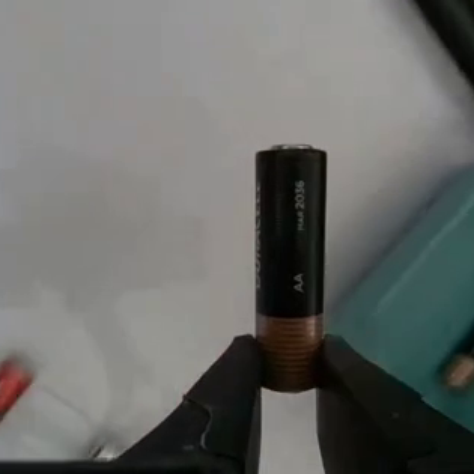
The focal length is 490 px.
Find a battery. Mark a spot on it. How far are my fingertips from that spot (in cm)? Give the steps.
Where the fingertips would meet: pixel (284, 357), depth ≈ 10.9 cm
Battery: pixel (291, 164), depth ≈ 9.9 cm
Ahead = object depth - fingertip depth = 9.9 - 10.9 = -1.0 cm
Right of the fingertips ≈ 0.0 cm
Down from the fingertips ≈ -4.1 cm
Distance = √(ahead² + right² + down²) = √((-1.0)² + 0.0² + (-4.1)²) = 4.2 cm
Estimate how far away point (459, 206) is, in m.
0.219
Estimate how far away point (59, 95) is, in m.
0.197
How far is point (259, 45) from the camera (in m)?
0.217
